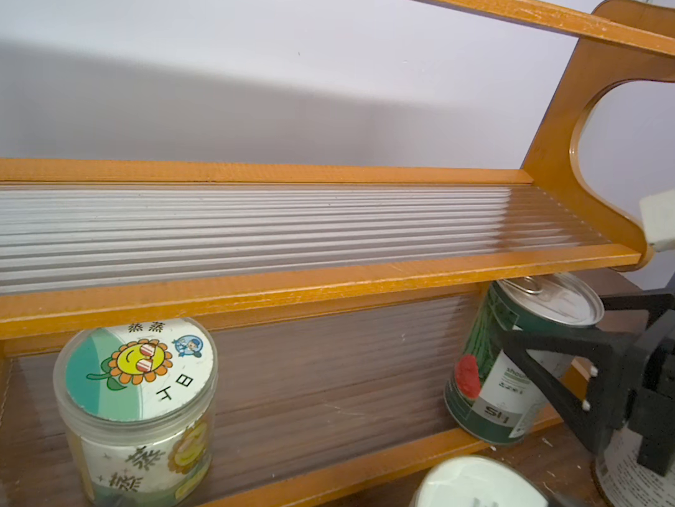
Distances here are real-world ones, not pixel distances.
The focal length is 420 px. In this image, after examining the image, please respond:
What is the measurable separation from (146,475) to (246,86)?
1.198 feet

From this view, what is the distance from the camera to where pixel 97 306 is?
0.592 ft

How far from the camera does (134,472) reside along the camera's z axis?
225 millimetres

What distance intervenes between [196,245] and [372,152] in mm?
396

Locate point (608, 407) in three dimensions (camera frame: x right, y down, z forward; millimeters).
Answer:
(143, 76, 219)

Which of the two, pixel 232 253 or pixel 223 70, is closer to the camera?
pixel 232 253

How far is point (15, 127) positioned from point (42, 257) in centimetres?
25.3

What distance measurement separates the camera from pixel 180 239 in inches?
9.46

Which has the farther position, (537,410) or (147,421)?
(537,410)

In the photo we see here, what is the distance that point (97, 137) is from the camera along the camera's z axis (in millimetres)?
416

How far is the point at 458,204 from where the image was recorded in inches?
13.81

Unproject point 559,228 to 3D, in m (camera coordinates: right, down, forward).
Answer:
(0.189, -0.019, 0.358)

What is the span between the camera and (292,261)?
0.800 feet

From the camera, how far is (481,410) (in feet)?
1.072

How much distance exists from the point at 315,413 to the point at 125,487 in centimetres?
14.9

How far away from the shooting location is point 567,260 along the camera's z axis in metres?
0.305

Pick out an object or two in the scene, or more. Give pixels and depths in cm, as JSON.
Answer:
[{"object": "sunflower-label jar", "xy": [137, 390], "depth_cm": 21.7}, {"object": "silver can", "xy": [507, 370], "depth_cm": 29.6}]

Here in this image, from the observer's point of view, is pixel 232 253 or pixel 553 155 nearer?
pixel 232 253
